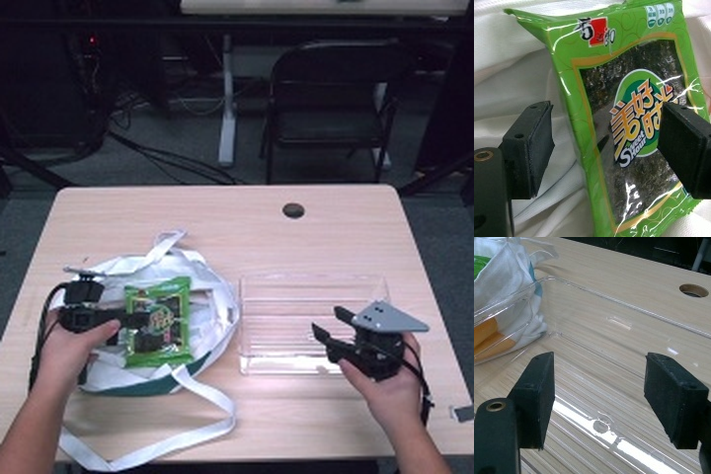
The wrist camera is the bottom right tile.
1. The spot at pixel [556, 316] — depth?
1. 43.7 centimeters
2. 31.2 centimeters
2
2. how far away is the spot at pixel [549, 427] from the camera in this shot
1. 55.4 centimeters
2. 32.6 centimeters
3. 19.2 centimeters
3
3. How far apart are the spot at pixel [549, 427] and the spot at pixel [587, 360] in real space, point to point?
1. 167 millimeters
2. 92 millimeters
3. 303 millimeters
2
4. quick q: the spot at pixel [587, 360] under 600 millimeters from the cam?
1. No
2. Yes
2
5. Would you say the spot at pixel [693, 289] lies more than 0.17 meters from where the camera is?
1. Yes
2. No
1
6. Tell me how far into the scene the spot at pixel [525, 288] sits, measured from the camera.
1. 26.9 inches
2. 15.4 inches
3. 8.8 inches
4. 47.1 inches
3
